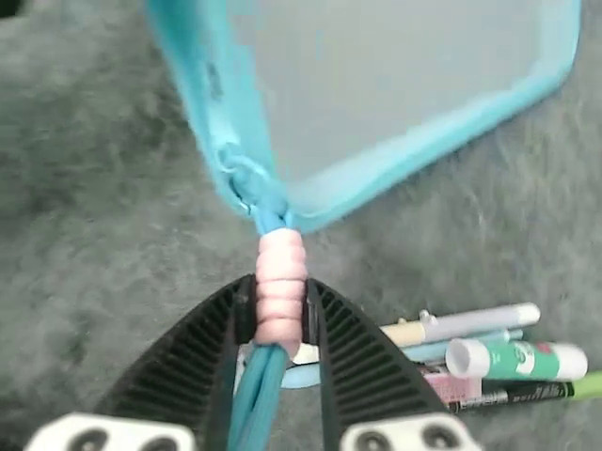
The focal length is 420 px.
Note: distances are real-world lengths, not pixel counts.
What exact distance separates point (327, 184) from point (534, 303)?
14.1 centimetres

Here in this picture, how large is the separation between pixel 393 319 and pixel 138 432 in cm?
18.1

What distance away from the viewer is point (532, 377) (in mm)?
236

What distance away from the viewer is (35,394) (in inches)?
8.26

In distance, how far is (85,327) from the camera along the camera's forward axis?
0.695 ft

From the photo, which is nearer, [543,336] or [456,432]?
[456,432]

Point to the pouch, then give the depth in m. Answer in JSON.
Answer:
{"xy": [395, 85], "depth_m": 0.232}

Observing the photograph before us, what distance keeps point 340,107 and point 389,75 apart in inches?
1.29

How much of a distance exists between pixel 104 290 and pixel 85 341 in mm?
27

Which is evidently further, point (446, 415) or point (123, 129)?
point (123, 129)

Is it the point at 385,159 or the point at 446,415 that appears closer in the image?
the point at 446,415

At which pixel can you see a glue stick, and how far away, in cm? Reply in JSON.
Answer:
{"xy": [513, 359], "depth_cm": 22.5}

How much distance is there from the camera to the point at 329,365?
99 millimetres

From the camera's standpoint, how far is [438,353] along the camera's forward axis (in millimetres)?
235

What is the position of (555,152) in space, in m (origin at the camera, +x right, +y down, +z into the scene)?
(0.146, -0.044, 0.253)

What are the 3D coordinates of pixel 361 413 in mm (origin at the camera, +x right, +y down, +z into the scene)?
(10, 37, 84)

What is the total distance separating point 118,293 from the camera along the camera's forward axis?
0.213m

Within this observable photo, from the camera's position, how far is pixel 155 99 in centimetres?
21.3

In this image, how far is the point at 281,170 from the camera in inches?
8.76
